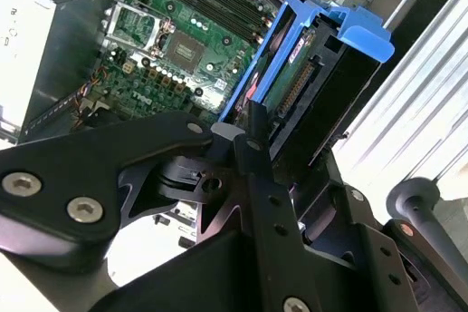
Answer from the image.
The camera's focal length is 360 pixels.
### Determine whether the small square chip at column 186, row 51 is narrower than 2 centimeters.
no

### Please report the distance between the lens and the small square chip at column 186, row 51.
438 millimeters

